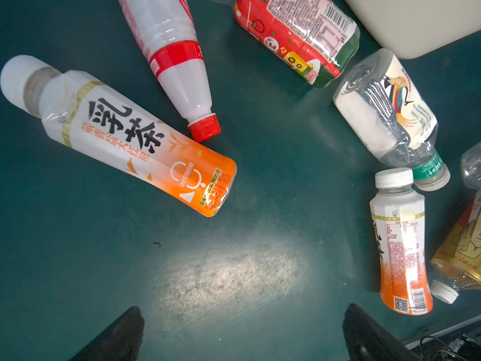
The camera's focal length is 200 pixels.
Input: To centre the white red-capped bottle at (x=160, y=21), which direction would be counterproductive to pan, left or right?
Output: right
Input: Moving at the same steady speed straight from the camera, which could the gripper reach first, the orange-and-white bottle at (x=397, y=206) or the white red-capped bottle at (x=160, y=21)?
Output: the white red-capped bottle
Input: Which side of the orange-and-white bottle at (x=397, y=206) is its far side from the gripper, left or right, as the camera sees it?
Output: right
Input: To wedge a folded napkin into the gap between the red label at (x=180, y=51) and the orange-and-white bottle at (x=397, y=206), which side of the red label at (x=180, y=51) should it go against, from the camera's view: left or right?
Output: right
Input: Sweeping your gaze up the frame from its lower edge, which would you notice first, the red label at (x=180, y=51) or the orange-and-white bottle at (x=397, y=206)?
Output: the orange-and-white bottle
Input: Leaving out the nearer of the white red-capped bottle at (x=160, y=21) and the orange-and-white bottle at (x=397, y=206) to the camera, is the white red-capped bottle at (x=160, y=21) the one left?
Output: no
